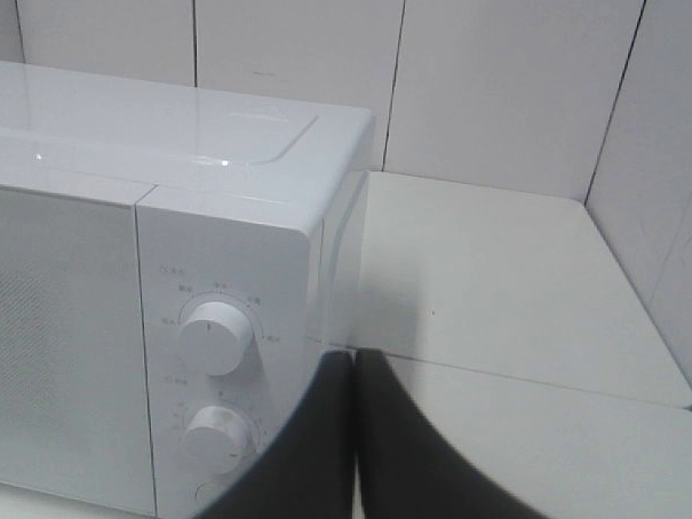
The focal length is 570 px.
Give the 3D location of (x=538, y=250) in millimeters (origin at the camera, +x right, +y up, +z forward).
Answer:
(292, 13, 875)

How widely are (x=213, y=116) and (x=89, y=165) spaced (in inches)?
5.41

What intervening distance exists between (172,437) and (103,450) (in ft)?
0.179

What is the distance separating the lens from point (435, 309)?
0.705m

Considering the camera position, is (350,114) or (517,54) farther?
(517,54)

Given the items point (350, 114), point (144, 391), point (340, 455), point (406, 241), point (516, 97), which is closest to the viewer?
point (340, 455)

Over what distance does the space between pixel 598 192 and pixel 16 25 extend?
1030 millimetres

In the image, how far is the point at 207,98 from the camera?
0.494m

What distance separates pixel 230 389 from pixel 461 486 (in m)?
0.281

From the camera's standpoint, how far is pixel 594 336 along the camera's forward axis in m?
0.687

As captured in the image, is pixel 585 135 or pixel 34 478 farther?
pixel 585 135

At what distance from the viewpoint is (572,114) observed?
3.095 feet

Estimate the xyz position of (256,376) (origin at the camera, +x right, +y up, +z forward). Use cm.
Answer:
(-5.1, -6.7, 32.9)

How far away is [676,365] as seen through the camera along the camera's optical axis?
64.9cm

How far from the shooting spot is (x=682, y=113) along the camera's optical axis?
0.697m

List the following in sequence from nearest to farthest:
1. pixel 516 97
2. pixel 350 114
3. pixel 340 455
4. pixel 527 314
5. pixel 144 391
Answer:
pixel 340 455 → pixel 144 391 → pixel 350 114 → pixel 527 314 → pixel 516 97

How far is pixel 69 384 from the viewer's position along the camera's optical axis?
357 mm

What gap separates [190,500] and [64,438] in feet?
0.299

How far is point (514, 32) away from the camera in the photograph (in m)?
0.894

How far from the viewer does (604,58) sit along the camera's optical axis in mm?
894

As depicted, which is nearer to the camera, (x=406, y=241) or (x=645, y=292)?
(x=645, y=292)

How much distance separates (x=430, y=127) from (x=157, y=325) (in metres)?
0.761

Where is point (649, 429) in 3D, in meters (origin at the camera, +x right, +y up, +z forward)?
(0.288, -0.161, 0.555)
